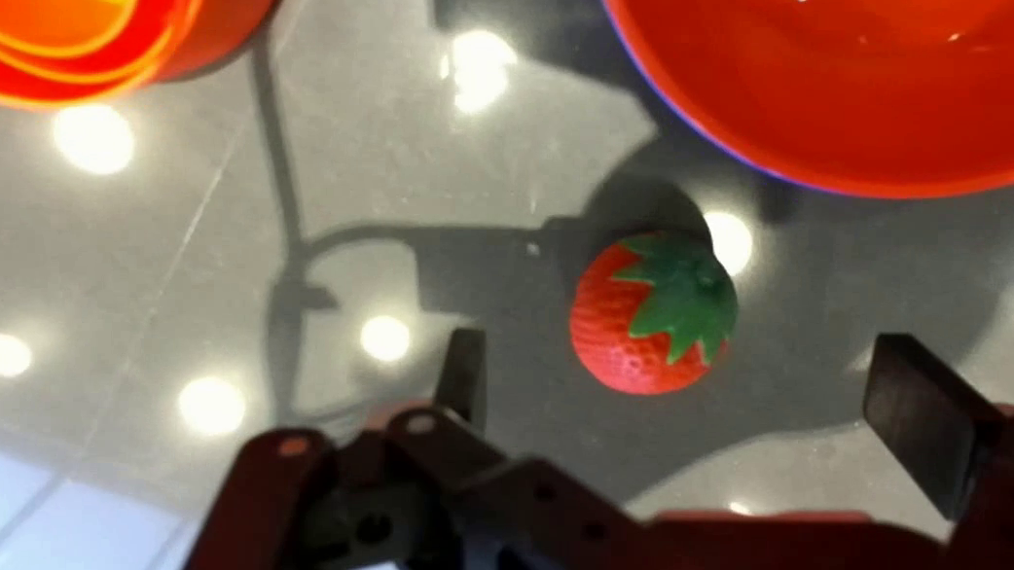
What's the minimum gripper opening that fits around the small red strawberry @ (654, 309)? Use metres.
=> Around 0.041 metres
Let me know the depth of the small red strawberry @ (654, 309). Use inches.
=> Around 6.9 inches
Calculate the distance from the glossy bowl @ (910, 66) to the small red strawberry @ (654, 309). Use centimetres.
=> Around 8.9 centimetres
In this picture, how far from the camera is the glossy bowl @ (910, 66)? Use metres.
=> Around 0.179 metres
